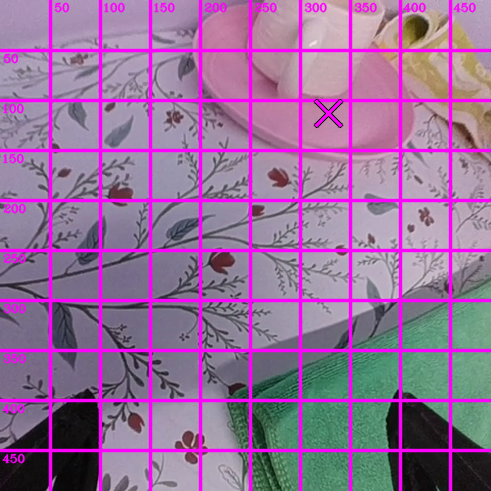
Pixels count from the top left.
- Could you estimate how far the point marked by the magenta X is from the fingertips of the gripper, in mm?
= 246
